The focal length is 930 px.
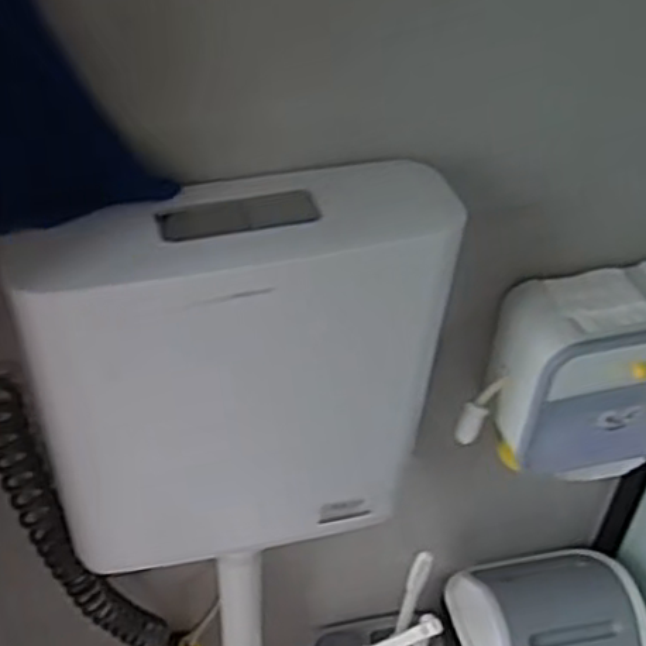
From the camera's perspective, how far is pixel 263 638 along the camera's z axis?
117.2cm

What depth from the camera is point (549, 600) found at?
1163 mm

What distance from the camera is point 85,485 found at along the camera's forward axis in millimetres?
840

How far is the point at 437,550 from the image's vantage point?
4.123ft

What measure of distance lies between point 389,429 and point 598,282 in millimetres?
258

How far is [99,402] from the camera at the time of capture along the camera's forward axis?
2.510 ft

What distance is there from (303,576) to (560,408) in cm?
39.3

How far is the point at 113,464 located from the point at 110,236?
22.7 cm

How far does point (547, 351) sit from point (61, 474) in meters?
0.474

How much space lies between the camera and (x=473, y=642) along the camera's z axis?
1199 mm

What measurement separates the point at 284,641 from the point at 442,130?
0.692 meters

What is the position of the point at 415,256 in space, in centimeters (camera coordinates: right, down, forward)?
(7.1, -5.1, 76.8)

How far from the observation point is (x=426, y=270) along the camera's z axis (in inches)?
30.66

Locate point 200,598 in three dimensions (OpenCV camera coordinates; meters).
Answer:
(-0.160, 0.362, 1.182)

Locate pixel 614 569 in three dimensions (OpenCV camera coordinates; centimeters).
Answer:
(36.5, 31.7, 121.8)

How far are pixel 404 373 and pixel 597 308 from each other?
21.4cm

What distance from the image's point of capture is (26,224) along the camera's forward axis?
0.735 m

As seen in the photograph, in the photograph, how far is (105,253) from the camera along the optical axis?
71.0 centimetres
